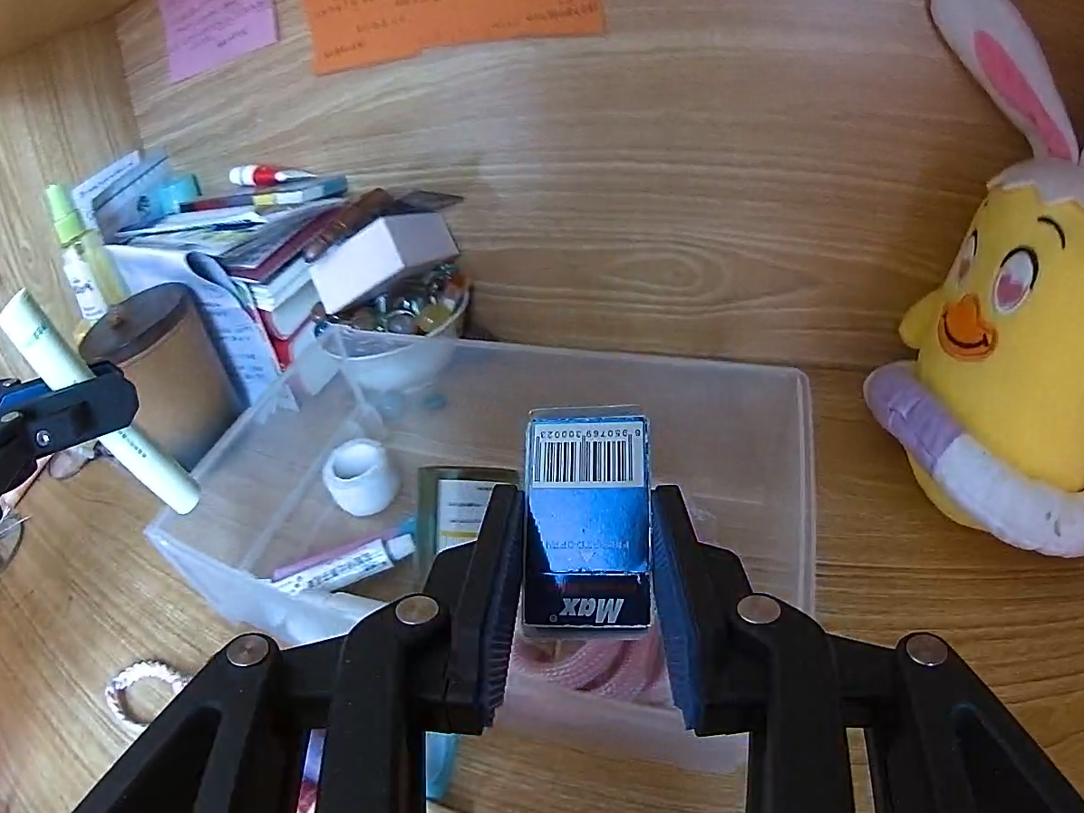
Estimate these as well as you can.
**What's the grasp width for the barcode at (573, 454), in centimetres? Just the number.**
1.3

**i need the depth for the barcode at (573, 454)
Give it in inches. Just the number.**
4.8

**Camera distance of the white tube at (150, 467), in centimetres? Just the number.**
15.0

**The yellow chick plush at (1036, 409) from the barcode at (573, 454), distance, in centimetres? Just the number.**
18.4

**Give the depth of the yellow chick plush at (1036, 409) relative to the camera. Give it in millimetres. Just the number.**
164

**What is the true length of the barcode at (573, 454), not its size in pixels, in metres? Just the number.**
0.024

